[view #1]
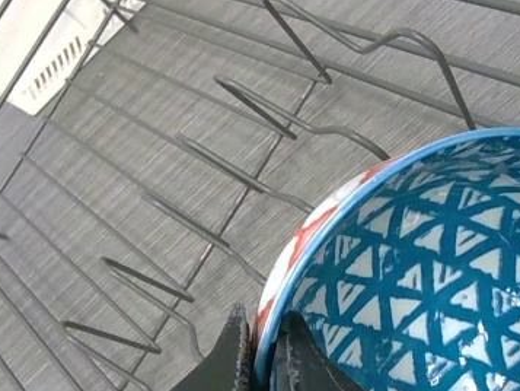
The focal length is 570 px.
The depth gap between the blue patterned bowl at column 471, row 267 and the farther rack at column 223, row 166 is 12.8 centimeters.
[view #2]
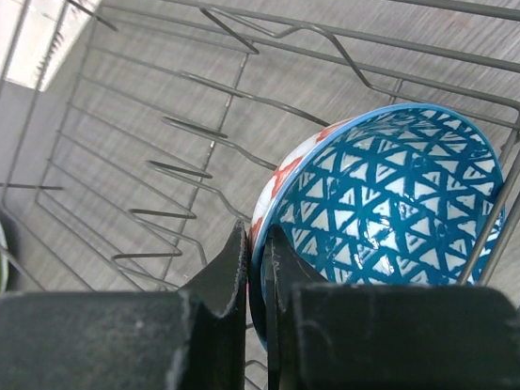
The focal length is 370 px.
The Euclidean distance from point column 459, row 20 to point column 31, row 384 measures 26.5 centimeters.
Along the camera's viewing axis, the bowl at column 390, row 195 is 18.7 centimeters out.
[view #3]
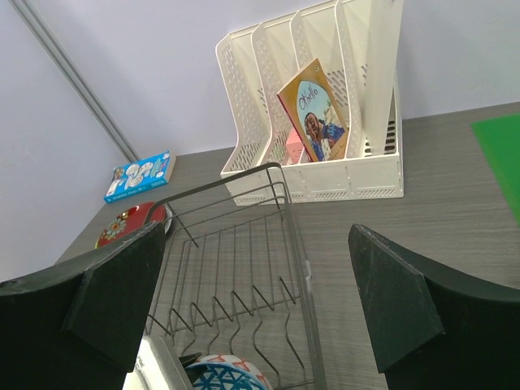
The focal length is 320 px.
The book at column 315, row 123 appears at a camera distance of 59.3 centimeters.
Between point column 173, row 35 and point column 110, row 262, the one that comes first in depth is point column 110, row 262.
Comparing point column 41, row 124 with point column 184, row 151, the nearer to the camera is point column 41, row 124.
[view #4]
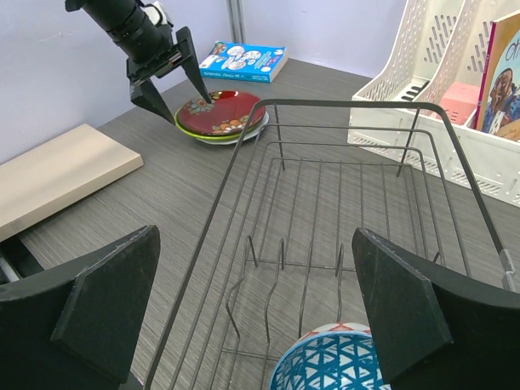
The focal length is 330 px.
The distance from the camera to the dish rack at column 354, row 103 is 45.3 centimeters.
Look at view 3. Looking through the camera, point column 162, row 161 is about 90.6 centimeters away.
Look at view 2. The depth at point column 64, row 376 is 3.0 centimeters.
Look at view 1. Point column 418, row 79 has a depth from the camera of 27.8 centimeters.
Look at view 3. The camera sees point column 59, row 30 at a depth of 78.3 centimeters.
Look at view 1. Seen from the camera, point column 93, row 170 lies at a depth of 38.6 centimeters.
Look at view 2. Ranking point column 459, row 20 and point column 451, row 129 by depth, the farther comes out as point column 459, row 20.
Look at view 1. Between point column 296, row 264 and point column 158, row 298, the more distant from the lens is point column 158, row 298.
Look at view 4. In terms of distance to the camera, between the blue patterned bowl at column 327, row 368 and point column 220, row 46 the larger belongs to point column 220, row 46.
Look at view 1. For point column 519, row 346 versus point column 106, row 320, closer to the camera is point column 519, row 346.
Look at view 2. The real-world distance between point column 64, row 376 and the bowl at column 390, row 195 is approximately 17.8 centimeters.
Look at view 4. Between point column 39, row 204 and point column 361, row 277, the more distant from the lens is point column 39, row 204.
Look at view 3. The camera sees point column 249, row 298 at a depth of 48.8 centimeters.
